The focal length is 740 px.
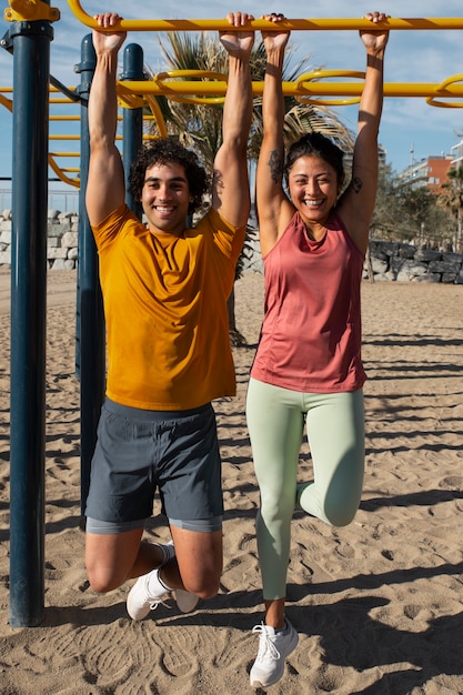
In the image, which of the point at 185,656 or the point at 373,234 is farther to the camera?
the point at 373,234

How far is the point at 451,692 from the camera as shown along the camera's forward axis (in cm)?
234

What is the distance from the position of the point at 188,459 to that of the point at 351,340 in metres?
0.62

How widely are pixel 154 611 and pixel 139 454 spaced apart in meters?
0.87

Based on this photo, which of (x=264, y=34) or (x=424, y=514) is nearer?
(x=264, y=34)

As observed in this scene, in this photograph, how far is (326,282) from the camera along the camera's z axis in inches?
89.8

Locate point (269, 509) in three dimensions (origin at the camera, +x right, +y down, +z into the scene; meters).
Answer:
(0.12, 0.52, 2.37)

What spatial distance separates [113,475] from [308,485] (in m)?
0.63

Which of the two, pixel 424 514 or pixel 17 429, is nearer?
pixel 17 429

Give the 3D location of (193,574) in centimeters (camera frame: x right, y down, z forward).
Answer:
(-12, 71, 233)

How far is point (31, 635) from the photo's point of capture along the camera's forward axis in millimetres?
2578

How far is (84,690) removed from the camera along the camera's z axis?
228 centimetres

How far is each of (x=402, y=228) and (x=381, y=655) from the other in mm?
38736

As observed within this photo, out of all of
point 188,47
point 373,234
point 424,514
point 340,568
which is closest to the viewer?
point 340,568

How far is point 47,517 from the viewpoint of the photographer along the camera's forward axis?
371 cm

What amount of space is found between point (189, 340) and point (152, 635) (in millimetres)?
1135

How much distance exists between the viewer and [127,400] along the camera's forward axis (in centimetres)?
225

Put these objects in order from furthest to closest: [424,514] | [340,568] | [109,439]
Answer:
[424,514], [340,568], [109,439]

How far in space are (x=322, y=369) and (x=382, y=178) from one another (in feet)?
120

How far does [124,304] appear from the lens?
2215mm

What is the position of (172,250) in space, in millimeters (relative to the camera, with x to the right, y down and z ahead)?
(-180, -297, 2270)

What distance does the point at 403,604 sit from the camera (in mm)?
2938

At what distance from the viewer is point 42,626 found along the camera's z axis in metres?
2.65
